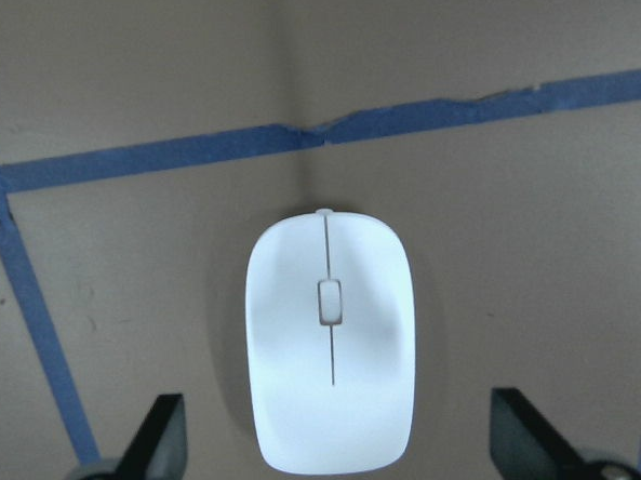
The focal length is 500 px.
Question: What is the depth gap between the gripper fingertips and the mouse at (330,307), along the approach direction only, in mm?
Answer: 17 mm.

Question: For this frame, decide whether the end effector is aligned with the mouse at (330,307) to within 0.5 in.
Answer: No.

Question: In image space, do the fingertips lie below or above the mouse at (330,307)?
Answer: Below.

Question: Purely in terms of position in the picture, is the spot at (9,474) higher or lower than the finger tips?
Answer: Lower.

